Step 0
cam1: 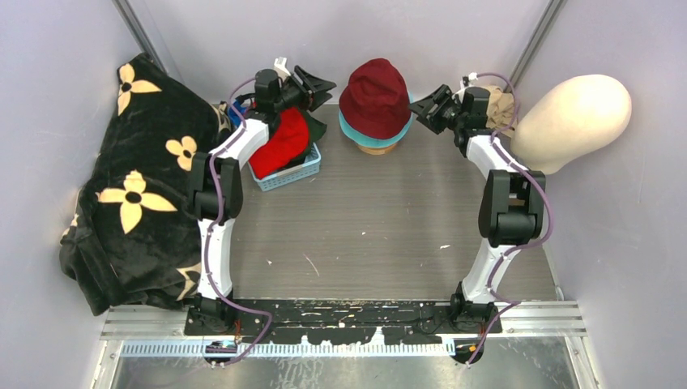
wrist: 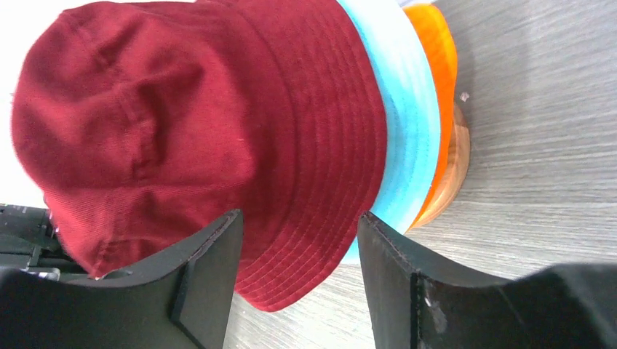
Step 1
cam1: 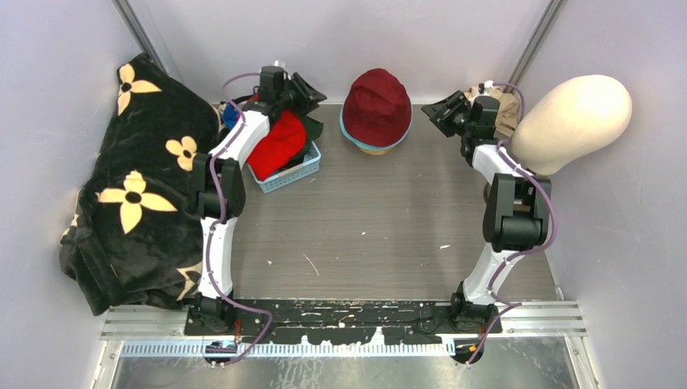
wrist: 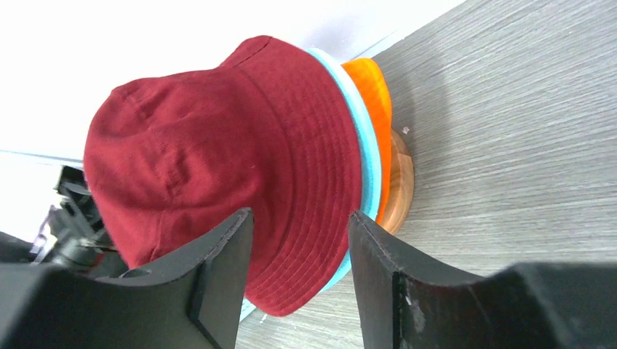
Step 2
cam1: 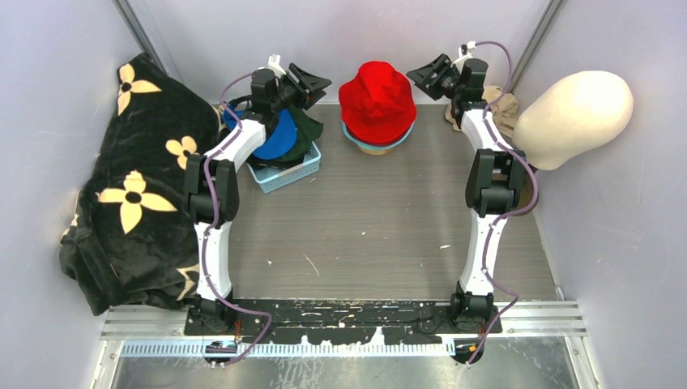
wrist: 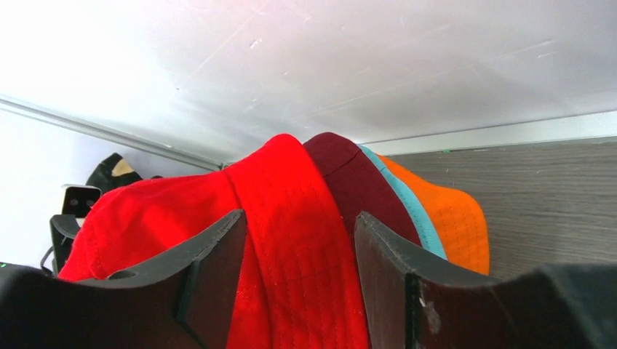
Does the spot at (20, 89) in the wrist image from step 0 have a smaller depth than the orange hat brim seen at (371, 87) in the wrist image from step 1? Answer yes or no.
yes

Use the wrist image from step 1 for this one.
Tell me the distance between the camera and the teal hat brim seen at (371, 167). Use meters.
0.229

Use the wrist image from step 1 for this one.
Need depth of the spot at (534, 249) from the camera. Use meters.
0.223

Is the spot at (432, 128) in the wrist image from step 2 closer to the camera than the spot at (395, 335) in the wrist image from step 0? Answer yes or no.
no

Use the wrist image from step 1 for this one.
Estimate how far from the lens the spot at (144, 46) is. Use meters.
0.395

